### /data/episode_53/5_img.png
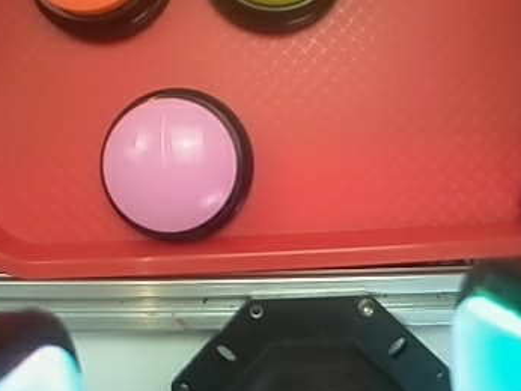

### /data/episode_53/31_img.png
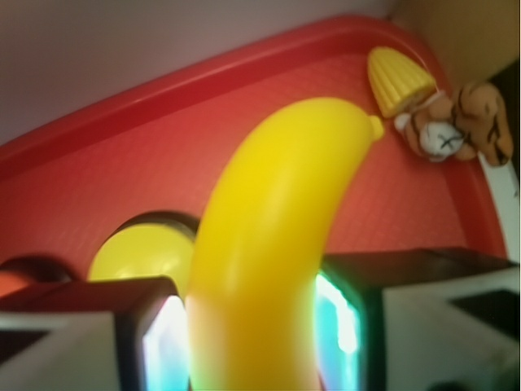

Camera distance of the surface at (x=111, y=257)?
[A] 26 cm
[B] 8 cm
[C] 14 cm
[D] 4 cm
C

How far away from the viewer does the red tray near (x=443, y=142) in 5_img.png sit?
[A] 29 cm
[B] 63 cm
A

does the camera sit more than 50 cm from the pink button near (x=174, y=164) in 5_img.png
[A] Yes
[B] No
B

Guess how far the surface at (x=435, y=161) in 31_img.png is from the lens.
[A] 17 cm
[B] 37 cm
A

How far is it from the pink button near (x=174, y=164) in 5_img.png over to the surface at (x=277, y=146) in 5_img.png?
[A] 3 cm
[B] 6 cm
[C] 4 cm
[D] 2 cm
B

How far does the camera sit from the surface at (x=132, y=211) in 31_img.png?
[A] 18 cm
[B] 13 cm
A

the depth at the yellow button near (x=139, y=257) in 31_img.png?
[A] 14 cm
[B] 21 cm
A

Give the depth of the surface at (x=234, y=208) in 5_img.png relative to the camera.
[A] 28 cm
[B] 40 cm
A

